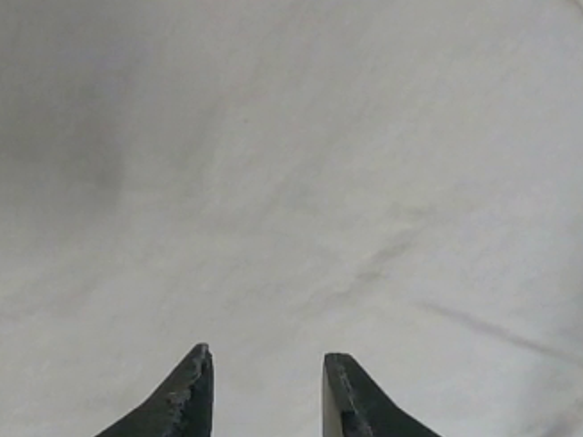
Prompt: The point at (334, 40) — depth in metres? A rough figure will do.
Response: around 0.19 meters

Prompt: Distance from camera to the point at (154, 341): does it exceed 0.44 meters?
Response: no

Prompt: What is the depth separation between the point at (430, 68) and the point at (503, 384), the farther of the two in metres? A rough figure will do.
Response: around 0.13 meters

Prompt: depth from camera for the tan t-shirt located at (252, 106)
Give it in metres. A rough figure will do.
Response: around 0.19 meters

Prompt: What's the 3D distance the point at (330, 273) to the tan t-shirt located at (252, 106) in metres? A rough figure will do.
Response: around 0.07 meters

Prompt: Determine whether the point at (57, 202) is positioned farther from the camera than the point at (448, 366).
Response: no

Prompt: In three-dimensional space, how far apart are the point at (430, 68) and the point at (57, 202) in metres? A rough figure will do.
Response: around 0.11 meters

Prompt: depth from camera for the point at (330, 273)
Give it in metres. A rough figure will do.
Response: around 0.23 meters

